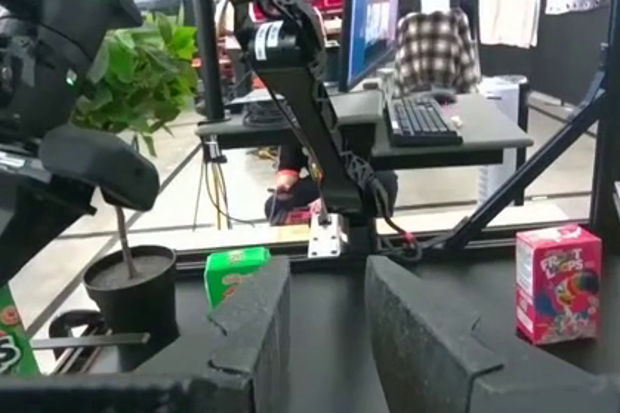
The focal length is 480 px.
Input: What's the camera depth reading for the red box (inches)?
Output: 19.6
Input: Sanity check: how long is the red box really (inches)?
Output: 5.0
